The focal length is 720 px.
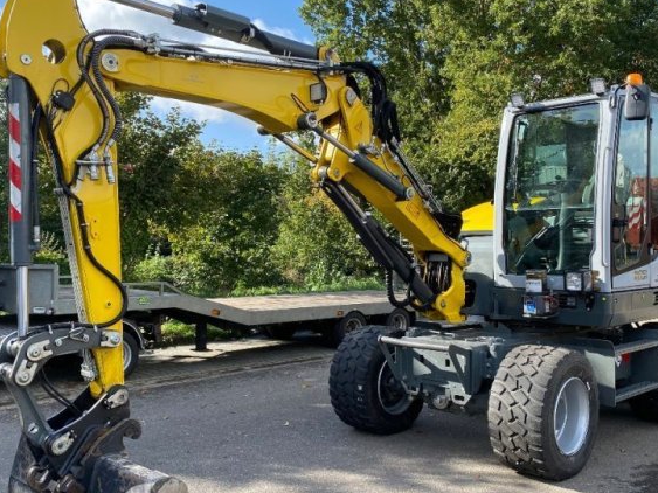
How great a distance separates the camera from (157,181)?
14008mm

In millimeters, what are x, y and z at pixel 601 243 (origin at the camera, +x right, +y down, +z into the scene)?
(2167, -23, 5639)

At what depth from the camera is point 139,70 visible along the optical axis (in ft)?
14.7

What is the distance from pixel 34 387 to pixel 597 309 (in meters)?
6.09

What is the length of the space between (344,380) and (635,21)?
58.7 feet

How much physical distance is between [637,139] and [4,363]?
511 cm

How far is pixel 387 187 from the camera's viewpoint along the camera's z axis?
18.9 ft

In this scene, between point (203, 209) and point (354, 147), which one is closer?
point (354, 147)

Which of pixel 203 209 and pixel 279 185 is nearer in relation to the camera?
pixel 203 209

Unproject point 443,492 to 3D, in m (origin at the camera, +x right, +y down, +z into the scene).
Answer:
(0.80, 1.71, 4.95)

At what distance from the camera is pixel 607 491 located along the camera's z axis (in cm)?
500

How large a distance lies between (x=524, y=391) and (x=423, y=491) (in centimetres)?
98

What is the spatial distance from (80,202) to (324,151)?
206cm

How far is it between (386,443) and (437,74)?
19473mm

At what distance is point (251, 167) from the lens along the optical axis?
61.3ft

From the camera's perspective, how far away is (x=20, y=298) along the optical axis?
3.96 metres

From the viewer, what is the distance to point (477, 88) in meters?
19.5

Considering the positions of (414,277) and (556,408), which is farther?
(414,277)

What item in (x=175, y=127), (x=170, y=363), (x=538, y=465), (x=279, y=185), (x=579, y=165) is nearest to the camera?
(x=538, y=465)

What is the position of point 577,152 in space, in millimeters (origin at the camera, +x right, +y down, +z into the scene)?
(2107, -796, 6002)

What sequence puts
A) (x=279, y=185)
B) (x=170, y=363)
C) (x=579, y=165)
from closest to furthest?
(x=579, y=165)
(x=170, y=363)
(x=279, y=185)

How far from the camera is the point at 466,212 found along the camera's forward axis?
751cm

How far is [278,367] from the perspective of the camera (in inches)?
382
